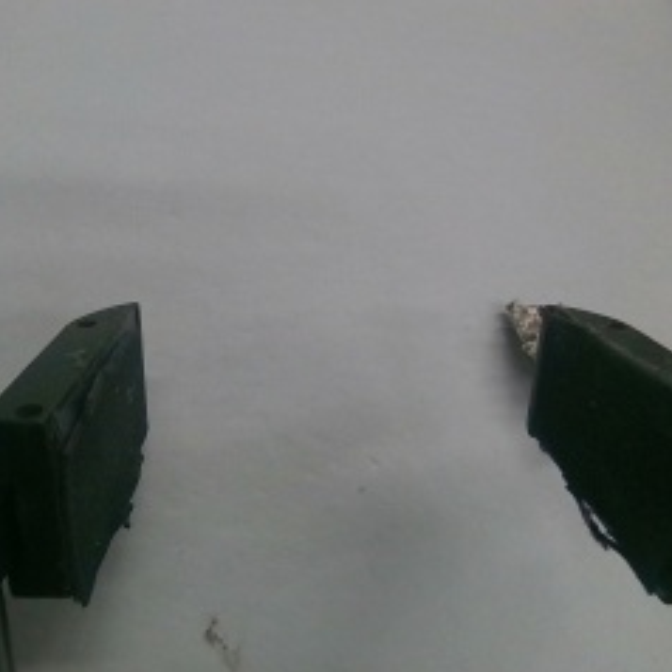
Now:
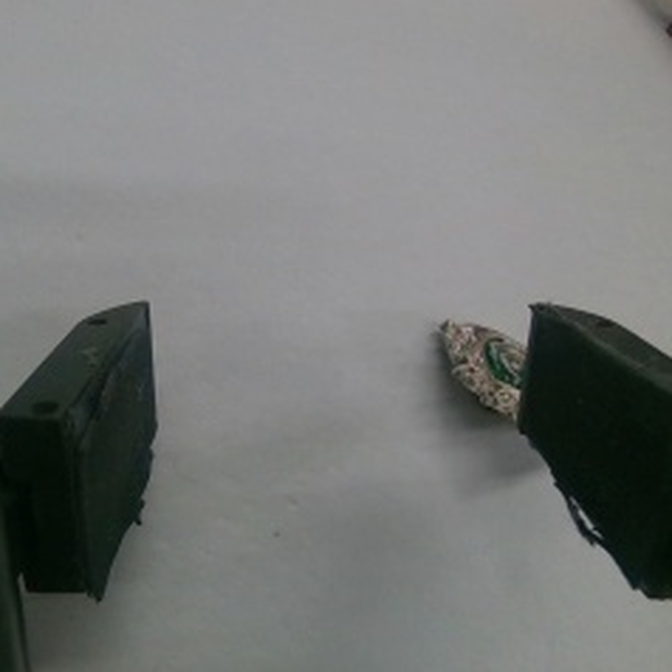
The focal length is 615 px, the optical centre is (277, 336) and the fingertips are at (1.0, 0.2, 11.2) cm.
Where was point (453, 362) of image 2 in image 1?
[521, 339]
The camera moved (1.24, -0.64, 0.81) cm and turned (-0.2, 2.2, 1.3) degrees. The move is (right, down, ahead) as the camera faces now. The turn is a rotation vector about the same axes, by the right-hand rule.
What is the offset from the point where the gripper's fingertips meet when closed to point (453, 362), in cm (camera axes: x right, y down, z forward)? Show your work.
Match in image 1: (521, 339)
Lens distortion: small
With the camera's turn undone = (521, 339) rotated by (0.2, -2.2, -1.3) degrees = (494, 332)
Disparity in x = 494 - 453 = 41 px
Pixels from centre = 494 - 277 = 217 px
Depth = (focal length · move right - pixels from centre · move ahead) / disparity = (615 · 1.24 - 217 · 0.81) / 41 = (762.6 - 175.77) / 41 = 586.83 / 41 = 14.3 cm
Right of the camera = (x - centre x) · depth / focal length = (453 - 277) · 14.3 / 615 = 4.1 cm
Down from the camera = (y - centre y) · depth / focal length = (362 - 336) · 14.3 / 615 = 0.6 cm
Offset = (right, down, depth) - fingertips = (4.1, 0.6, 14.3) - (1.0, 0.2, 11.2) = (3.1, 0.4, 3.1) cm
Would closing now pinch that exact spot? no
